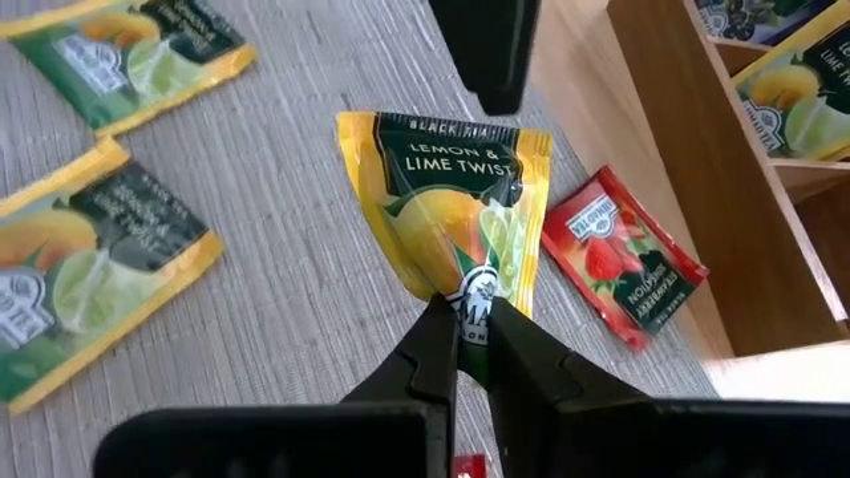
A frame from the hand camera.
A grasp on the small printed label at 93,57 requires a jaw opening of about 0.7 inches.
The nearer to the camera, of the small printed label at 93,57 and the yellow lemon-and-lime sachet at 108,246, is the yellow lemon-and-lime sachet.
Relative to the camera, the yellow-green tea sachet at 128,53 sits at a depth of 7.1 inches.
